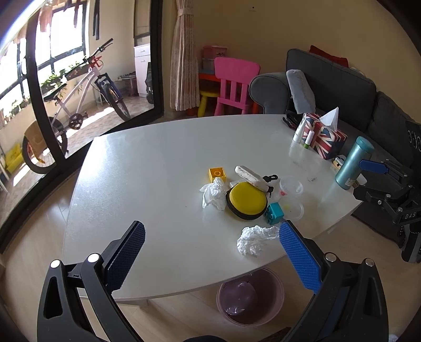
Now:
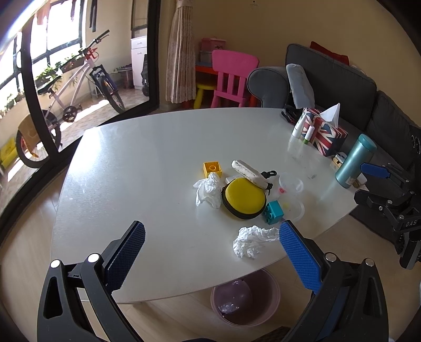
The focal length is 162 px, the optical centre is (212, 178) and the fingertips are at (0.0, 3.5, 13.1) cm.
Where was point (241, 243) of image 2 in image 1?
[244, 241]
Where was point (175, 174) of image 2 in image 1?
[182, 179]
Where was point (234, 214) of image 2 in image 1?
[238, 215]
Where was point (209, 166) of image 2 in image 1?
[214, 171]
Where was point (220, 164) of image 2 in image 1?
[225, 169]
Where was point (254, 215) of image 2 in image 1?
[256, 216]
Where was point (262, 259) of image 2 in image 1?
[264, 257]
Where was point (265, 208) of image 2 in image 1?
[267, 209]
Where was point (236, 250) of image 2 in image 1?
[240, 248]
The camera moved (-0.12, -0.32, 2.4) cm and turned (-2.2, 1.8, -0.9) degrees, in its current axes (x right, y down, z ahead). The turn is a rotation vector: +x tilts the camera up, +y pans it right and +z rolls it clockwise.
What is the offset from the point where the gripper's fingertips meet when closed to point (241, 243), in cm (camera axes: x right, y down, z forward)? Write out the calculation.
Match in image 1: (244, 241)
Lens distortion: small
With the camera's turn undone = (244, 241) rotated by (2.2, -1.8, 0.9) degrees = (237, 234)
Shift in y = 234 − 243 = -9 px, too small to triangulate
Depth by eye ≈ 22.8 cm
Right of the camera ≈ 4.3 cm
Down from the camera ≈ 9.9 cm
Offset = (right, down, depth) − fingertips = (4.3, 9.9, 22.8) − (0.0, 3.5, 13.1) = (4.3, 6.4, 9.7) cm
If I closed now, would that point be between the fingertips? no
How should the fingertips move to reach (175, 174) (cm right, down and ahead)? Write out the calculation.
Match in image 1: (182, 179)
Lens distortion: small
With the camera's turn undone = (182, 179) rotated by (2.2, -1.8, 0.9) degrees = (177, 172)
Shift in x = 177 − 175 = 2 px, too small to triangulate
Depth by eye ≈ 34.2 cm
Right of the camera ≈ -8.0 cm
Down from the camera ≈ -0.9 cm
Offset = (right, down, depth) − fingertips = (-8.0, -0.9, 34.2) − (0.0, 3.5, 13.1) = (-8.0, -4.4, 21.1) cm
If I closed now, would that point be between the fingertips? no
